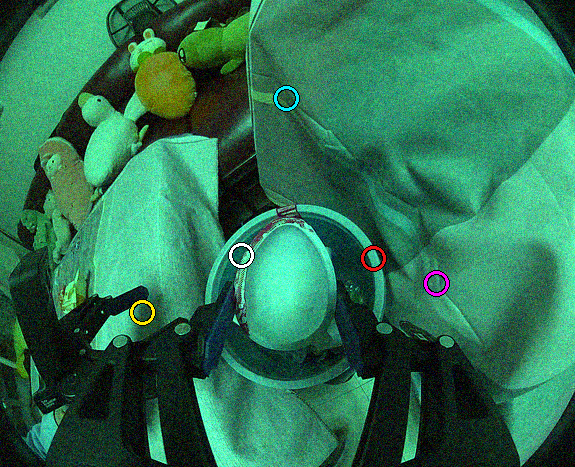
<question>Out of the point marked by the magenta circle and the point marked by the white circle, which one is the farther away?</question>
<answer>The point marked by the white circle</answer>
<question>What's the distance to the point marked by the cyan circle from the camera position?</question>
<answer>21.5cm</answer>
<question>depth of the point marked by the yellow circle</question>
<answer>24.0cm</answer>
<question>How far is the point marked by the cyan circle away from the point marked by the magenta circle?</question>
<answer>23.3cm</answer>
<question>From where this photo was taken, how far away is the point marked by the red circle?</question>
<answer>22.3cm</answer>
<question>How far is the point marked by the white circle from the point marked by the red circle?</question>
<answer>18.8cm</answer>
